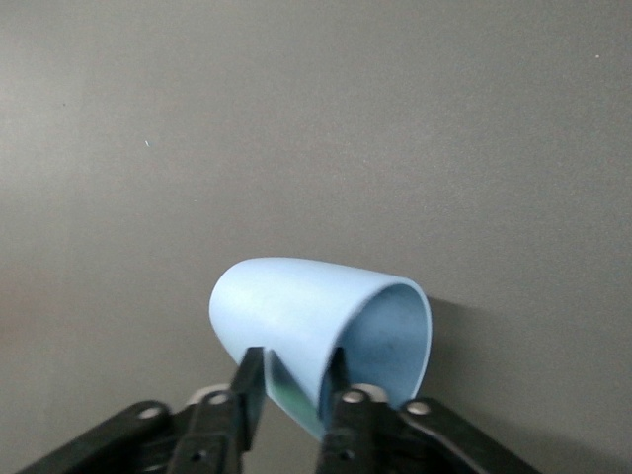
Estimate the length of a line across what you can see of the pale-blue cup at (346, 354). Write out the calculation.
Actual size ≈ 10.6 cm
Edge pixels: (215, 330), (425, 369)
Size in the image = √((425 − 215)² + (369 − 330)²) = 214 px
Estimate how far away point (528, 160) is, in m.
0.181
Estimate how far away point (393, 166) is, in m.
0.219
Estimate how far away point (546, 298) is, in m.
0.173
